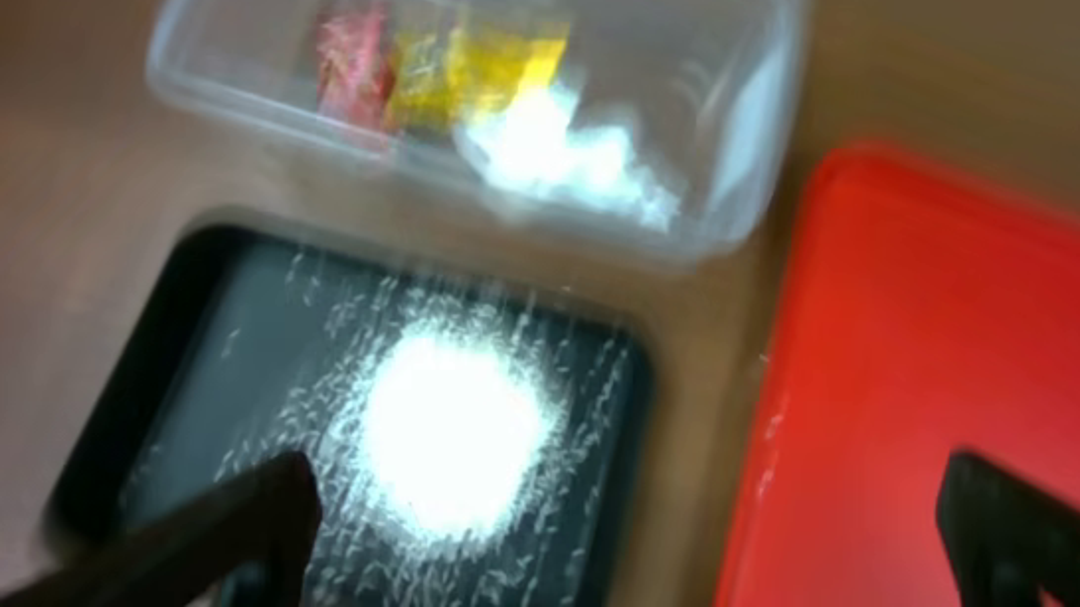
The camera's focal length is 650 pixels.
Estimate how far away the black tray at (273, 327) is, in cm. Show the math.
True size ≈ 27.2 cm
Edges: (112, 379), (628, 492)
Apparent size = √((628 − 112)² + (492 − 379)²) = 528 px
Depth = focal length × true size ÷ apparent size = 650 × 27.2 ÷ 528 = 33.5 cm
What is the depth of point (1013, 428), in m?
0.427
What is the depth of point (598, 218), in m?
0.368
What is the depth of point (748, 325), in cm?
41.8
